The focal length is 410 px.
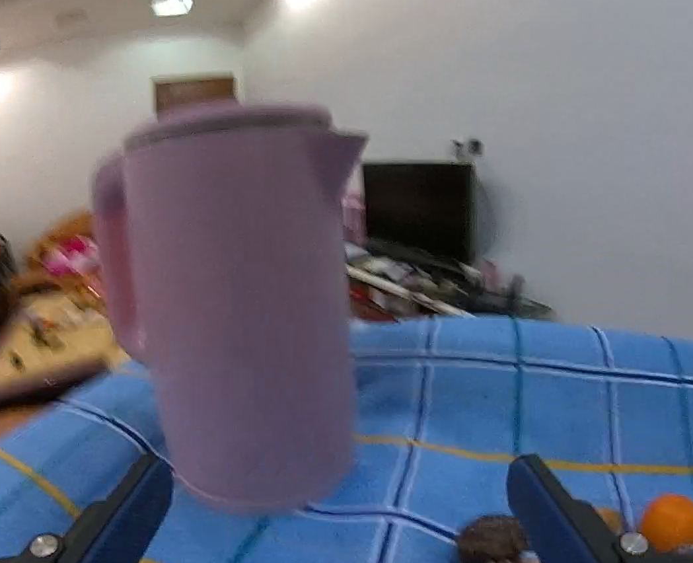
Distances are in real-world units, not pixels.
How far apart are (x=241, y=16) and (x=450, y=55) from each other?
3112mm

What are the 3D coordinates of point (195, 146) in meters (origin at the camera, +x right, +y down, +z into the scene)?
(-0.066, -0.062, 0.165)

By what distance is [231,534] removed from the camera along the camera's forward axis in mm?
194

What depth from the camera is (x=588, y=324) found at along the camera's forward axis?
1.35 m

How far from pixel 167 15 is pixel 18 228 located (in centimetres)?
261.2

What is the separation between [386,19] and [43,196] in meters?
3.41

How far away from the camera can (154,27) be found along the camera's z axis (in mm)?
3334

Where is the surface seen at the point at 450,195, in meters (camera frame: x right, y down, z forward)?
(0.454, -0.384, 1.714)

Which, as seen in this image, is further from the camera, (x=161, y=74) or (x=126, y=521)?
(x=161, y=74)

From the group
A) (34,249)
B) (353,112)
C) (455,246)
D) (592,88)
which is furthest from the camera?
(34,249)

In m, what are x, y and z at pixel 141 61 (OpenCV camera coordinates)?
(-2.075, -2.389, 3.375)

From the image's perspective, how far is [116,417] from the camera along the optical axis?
0.863 ft

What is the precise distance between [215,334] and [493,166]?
1.71m

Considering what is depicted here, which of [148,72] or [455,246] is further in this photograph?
[148,72]

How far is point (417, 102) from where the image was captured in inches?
77.36

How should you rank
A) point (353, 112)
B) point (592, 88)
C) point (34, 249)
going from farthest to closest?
point (34, 249), point (353, 112), point (592, 88)

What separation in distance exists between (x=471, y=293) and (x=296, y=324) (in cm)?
143.7

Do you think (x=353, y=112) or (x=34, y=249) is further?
(x=34, y=249)

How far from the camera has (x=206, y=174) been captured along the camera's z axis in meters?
0.17

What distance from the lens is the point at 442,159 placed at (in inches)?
74.64

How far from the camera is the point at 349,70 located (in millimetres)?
2409

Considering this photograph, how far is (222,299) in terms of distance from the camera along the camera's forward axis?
0.19 m

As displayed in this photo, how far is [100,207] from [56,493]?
0.623 ft
